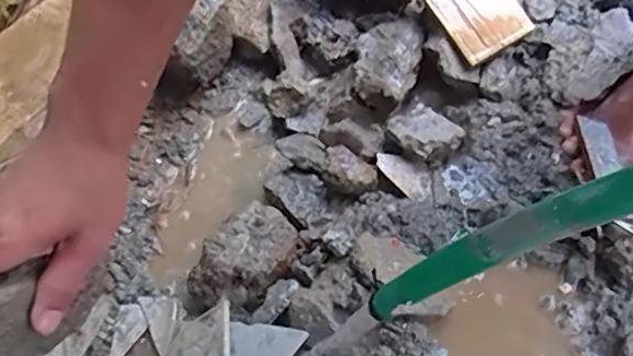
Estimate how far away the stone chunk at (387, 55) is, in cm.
72.2
